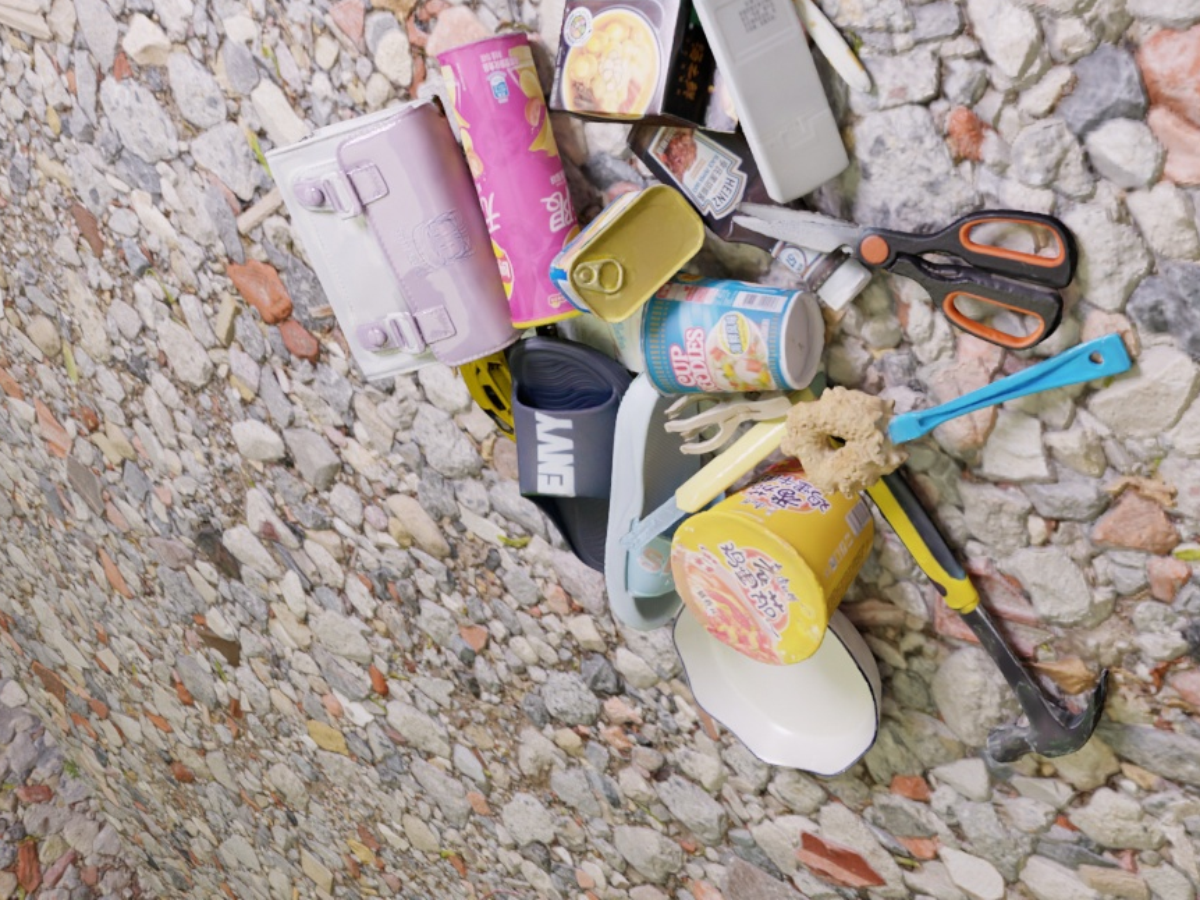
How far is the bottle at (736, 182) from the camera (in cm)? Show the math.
Opposite edges: (646, 124), (838, 310)
Real size parallel to the image plane ≈ 18.5 cm
Size in the image = √((838 − 646)² + (310 − 124)²) = 267 px
Focal length ≈ 1280 px
Depth = focal length × real size / size in the image = 1280 × 18.5 / 267 = 88.7 cm
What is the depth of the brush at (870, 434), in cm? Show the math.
Opposite edges: (807, 476), (1121, 335)
Real size parallel to the image plane ≈ 23.4 cm
Size in the image = √((1121 − 807)² + (476 − 335)²) = 344 px
Depth = focal length × real size / size in the image = 1280 × 23.4 / 344 = 87.1 cm
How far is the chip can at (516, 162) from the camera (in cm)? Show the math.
Opposite edges: (478, 40), (555, 323)
Real size parallel to the image plane ≈ 22.1 cm
Size in the image = √((555 − 478)² + (323 − 40)²) = 293 px
Depth = focal length × real size / size in the image = 1280 × 22.1 / 293 = 96.5 cm
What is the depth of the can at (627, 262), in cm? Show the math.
Opposite edges: (573, 305), (685, 198)
Real size parallel to the image plane ≈ 11.1 cm
Size in the image = √((685 − 573)² + (305 − 198)²) = 155 px
Depth = focal length × real size / size in the image = 1280 × 11.1 / 155 = 91.7 cm
